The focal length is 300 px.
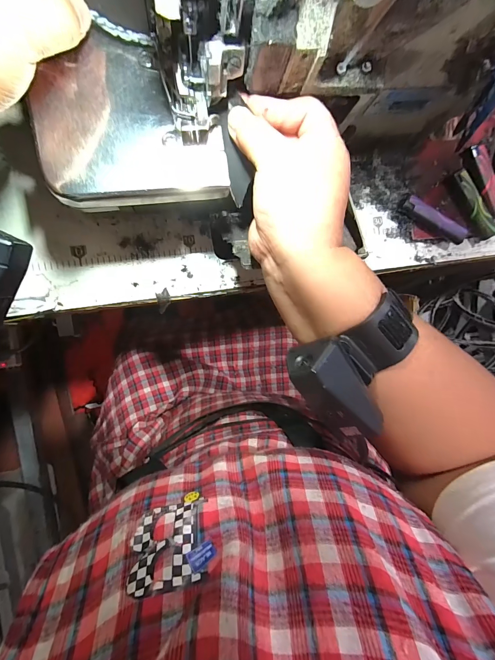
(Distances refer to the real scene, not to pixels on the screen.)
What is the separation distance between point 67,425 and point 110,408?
1.876 feet

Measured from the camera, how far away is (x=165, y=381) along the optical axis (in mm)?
501

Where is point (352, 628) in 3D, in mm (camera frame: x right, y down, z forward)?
(45, 127, 128)

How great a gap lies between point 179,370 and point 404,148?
16.99 inches

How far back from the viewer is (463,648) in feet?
0.402

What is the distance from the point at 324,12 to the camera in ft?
0.496

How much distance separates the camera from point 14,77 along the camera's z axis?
0.467 feet

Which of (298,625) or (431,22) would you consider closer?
(298,625)

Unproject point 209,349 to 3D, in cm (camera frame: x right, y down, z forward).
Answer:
(-7.0, 3.6, 55.4)

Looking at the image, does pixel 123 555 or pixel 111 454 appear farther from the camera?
pixel 111 454

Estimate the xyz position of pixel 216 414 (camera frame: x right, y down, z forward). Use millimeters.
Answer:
(-39, 105, 373)

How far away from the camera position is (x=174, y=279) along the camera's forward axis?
29.0 centimetres

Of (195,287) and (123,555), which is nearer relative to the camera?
(123,555)

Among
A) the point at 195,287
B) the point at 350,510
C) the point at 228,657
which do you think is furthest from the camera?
the point at 195,287

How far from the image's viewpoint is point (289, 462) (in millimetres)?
204

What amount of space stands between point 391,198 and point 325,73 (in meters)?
0.166

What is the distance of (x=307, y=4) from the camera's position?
14.8 cm

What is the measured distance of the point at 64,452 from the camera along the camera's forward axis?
2.974ft

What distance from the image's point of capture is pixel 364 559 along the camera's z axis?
0.475 feet

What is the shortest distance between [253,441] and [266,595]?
160 millimetres

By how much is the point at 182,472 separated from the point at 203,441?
11.9 cm

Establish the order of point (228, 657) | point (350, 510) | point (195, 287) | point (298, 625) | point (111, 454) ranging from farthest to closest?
1. point (111, 454)
2. point (195, 287)
3. point (350, 510)
4. point (298, 625)
5. point (228, 657)

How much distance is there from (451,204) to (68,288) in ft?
1.314
